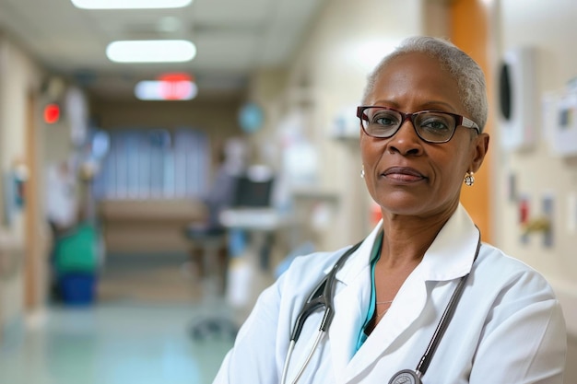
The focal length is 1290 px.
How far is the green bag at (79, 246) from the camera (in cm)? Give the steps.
Edges: (84, 224), (84, 271)
Actual span ~ 23.9 cm
Span in the image = 271 - 224 = 47 px
Distance = focal length * actual span / span in the image = 1290 * 23.9 / 47 = 656.0 cm
